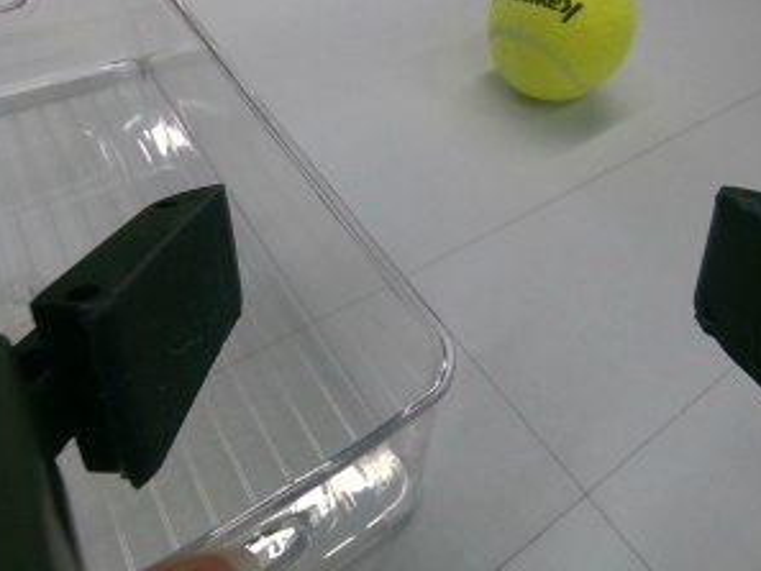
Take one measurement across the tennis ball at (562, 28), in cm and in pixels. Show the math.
Physical size ≈ 6.3 cm
Opposite edges: (488, 28), (634, 28)
Apparent size = 634 - 488 = 146 px
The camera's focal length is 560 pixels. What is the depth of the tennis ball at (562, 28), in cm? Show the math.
Distance = focal length × physical size / apparent size = 560 × 6.3 / 146 = 24.2 cm
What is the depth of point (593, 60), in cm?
23.8
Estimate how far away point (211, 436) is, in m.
0.158
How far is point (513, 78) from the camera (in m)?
0.257
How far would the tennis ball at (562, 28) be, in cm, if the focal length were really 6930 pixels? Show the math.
Distance = focal length × physical size / apparent size = 6930 × 6.3 / 146 = 299.0 cm
